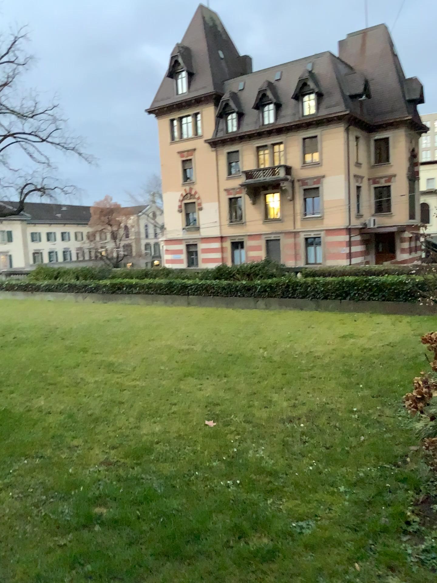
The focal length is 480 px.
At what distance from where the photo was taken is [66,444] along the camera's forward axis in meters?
3.89

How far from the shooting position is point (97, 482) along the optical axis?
3199 mm

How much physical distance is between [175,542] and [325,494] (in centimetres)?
92

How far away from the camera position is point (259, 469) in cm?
324

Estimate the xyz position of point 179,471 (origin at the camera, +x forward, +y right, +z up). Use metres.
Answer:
(3.29, -0.26, -1.26)

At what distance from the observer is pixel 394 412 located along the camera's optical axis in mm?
4043

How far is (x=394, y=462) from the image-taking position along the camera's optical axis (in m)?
3.17

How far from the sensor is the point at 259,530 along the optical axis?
254cm

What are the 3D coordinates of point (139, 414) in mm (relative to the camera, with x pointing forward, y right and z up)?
(4445, -722, -1186)

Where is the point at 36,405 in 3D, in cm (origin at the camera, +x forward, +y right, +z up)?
(487, -182, -121)

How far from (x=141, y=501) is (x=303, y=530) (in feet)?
3.27

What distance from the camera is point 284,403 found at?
14.7ft

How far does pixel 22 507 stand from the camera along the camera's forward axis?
9.69 ft

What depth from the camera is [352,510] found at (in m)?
2.65
